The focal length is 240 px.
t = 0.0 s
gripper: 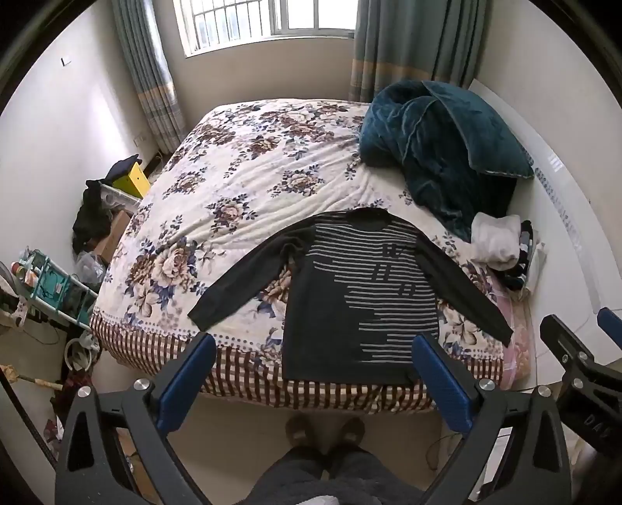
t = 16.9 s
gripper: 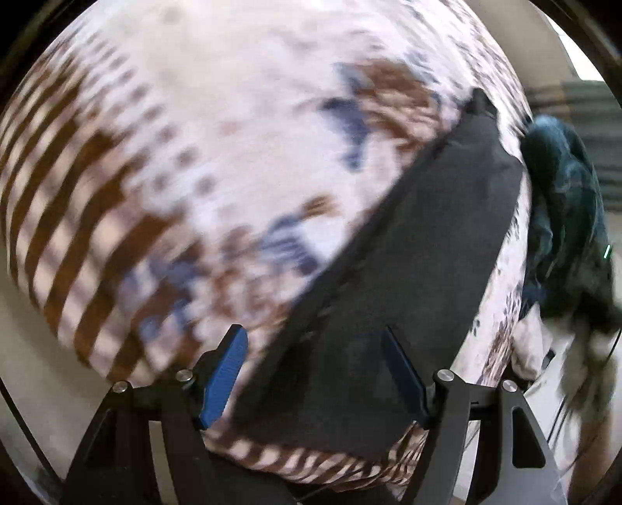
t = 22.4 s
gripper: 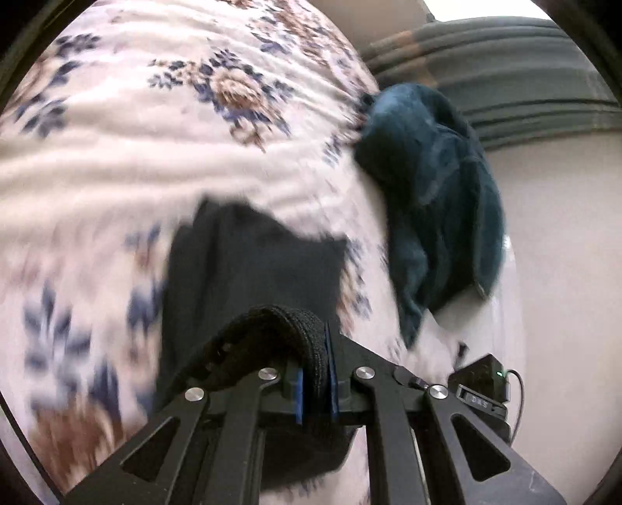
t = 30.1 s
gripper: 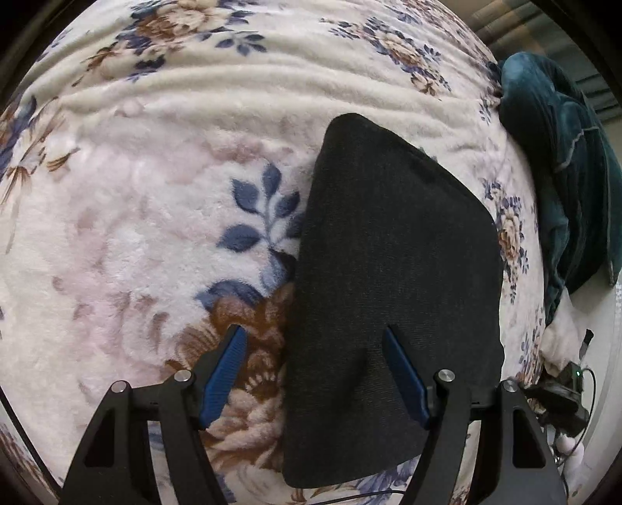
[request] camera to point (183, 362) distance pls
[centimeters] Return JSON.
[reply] {"result_cm": 12.3}
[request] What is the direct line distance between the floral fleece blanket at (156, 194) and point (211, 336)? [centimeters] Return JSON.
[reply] {"result_cm": 9.8}
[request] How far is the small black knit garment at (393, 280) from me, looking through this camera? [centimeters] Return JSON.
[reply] {"result_cm": 15.1}
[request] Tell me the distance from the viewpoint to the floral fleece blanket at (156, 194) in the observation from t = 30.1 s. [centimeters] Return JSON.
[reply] {"result_cm": 12.5}
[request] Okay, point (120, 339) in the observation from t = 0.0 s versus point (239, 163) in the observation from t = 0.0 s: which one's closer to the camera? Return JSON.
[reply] {"result": "point (120, 339) in the observation from t = 0.0 s"}
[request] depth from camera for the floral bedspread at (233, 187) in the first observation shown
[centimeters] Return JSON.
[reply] {"result_cm": 92.7}
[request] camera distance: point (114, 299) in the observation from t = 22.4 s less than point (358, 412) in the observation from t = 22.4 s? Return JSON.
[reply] {"result": false}
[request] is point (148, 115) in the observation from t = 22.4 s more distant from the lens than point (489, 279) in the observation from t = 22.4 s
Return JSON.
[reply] {"result": false}
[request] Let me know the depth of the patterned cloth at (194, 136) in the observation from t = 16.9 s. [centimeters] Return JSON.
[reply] {"result_cm": 11.4}
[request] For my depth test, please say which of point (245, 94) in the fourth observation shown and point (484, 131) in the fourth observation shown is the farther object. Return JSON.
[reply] {"result": "point (484, 131) in the fourth observation shown"}
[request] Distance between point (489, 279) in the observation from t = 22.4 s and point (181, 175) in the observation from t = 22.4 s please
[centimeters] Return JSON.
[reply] {"result_cm": 80.0}
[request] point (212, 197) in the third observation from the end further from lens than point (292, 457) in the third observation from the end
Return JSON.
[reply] {"result": false}
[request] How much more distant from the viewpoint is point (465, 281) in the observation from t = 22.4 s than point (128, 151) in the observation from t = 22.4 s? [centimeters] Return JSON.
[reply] {"result_cm": 56.7}
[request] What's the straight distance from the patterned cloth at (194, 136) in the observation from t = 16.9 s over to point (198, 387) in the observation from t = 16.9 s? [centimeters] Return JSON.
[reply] {"result_cm": 13.0}
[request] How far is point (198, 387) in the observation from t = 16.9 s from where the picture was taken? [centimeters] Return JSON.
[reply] {"result_cm": 6.6}
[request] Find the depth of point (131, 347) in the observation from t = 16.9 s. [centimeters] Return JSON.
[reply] {"result_cm": 10.5}
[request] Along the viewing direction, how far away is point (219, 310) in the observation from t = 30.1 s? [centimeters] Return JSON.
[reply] {"result_cm": 13.5}
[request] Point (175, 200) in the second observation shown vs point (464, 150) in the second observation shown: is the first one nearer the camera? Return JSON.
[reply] {"result": true}
